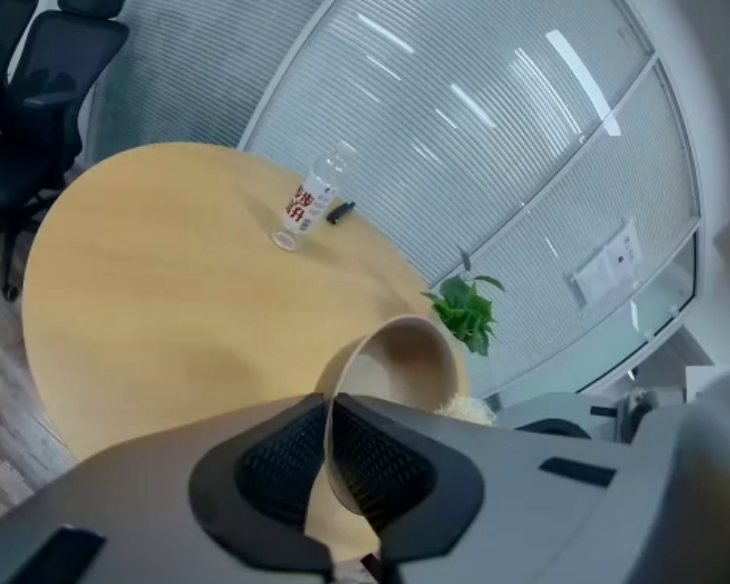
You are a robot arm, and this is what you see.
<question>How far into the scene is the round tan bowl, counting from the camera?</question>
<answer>roughly 15.5 cm</answer>
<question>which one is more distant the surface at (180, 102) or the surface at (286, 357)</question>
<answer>the surface at (180, 102)</answer>
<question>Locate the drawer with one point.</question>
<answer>I'd need a view that shows the drawer, and this one doesn't.</answer>
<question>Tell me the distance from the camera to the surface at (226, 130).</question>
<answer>roughly 79.3 cm</answer>
